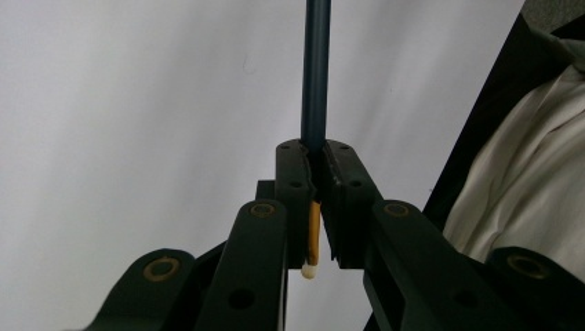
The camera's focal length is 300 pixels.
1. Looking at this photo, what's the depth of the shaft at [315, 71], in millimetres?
I'd say 118 millimetres.
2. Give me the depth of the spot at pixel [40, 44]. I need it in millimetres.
186 millimetres, roughly.
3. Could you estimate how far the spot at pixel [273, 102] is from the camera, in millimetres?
The camera is 205 millimetres from the spot at pixel [273, 102].
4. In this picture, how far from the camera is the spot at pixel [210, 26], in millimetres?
It's roughly 194 millimetres from the lens.
